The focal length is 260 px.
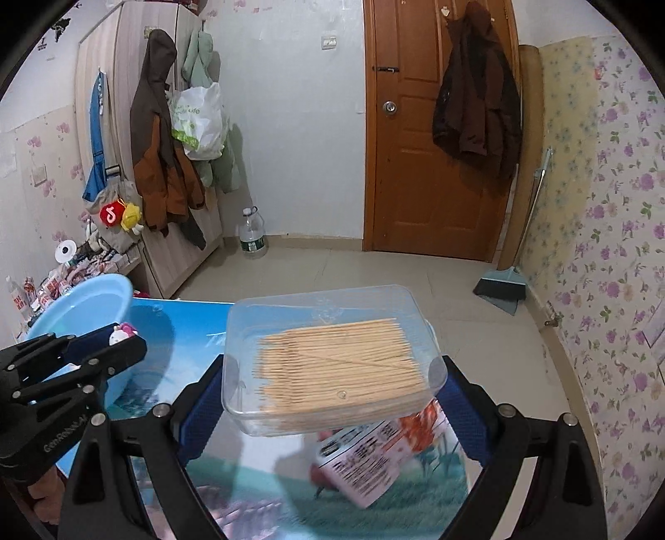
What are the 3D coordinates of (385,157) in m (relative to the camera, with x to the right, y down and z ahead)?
(0.292, -0.716, 1.279)

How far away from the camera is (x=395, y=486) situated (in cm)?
16.7

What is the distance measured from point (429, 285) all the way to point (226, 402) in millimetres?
1371

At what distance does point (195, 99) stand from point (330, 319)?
126.6 centimetres

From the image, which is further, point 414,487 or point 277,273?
point 277,273

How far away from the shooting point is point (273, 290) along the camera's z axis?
1.34m

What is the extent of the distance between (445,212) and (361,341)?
1.53m

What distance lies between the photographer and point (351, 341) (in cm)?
10.8

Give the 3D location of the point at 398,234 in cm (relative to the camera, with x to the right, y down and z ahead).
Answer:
(41.2, -31.4, 154.6)

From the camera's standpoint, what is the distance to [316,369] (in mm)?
99

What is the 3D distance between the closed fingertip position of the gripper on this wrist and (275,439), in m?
0.15

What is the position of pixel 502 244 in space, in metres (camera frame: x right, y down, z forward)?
(1.119, -0.267, 1.402)

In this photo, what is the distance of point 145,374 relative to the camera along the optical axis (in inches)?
10.17

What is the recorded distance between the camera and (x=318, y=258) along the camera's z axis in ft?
5.21

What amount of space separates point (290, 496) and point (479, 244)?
171.6 cm

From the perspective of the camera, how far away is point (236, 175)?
1.28 meters

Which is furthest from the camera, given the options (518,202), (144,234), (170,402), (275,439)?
(518,202)

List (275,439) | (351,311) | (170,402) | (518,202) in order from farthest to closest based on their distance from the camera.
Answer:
(518,202), (170,402), (275,439), (351,311)

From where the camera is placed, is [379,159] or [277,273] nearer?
[379,159]

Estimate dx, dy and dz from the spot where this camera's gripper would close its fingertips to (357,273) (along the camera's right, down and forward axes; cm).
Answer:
(13.7, -10.0, 131.8)

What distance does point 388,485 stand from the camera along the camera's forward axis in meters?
0.16

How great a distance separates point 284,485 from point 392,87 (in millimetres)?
1543

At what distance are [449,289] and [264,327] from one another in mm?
1367

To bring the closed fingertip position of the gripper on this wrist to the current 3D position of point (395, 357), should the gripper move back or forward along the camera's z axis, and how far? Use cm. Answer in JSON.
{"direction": "back", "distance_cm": 2.8}

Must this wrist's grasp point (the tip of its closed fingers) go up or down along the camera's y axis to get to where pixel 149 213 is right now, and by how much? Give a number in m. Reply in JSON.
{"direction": "up", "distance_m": 0.349}

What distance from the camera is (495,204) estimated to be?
4.256ft
